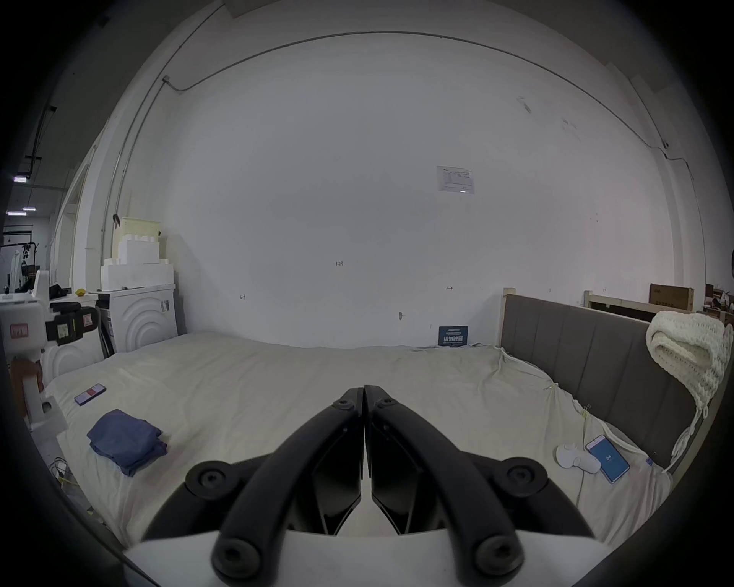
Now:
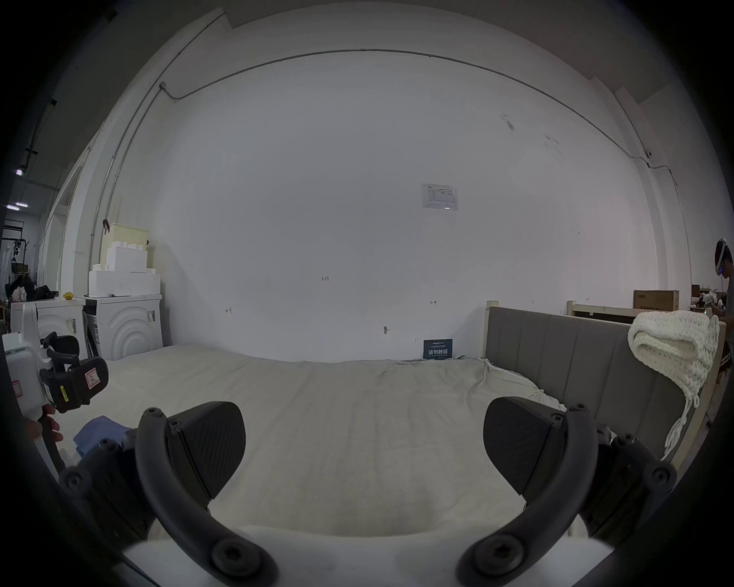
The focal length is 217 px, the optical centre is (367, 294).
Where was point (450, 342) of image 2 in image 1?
[465, 329]
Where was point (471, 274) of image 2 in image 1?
[488, 260]
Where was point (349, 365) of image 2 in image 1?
[364, 351]
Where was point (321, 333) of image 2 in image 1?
[336, 319]
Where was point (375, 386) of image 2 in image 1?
[389, 374]
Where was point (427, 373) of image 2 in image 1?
[442, 361]
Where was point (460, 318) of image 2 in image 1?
[476, 305]
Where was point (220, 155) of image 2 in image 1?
[229, 144]
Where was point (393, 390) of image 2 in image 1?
[407, 378]
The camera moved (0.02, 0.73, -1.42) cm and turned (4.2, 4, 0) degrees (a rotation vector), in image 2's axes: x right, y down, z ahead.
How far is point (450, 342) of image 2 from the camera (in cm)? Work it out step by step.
Match in image 1: (465, 329)
Lens distortion: too large to triangulate
Depth by eye ≈ 119.9 cm
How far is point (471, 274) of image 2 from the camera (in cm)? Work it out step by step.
Match in image 1: (488, 260)
Lens distortion: too large to triangulate
Depth by eye ≈ 119.7 cm
